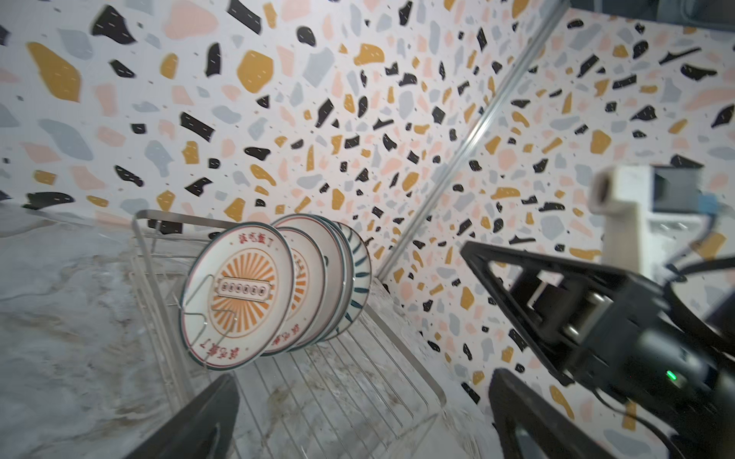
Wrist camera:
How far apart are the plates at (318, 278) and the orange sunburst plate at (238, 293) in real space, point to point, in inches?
around 4.2 inches
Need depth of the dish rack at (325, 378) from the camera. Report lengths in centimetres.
around 43.7 centimetres
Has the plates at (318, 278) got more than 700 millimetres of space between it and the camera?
no
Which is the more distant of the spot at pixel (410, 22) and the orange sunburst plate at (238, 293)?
the spot at pixel (410, 22)
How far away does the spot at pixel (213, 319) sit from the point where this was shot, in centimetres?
around 34.3 centimetres
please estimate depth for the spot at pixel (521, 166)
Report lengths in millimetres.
around 758 millimetres
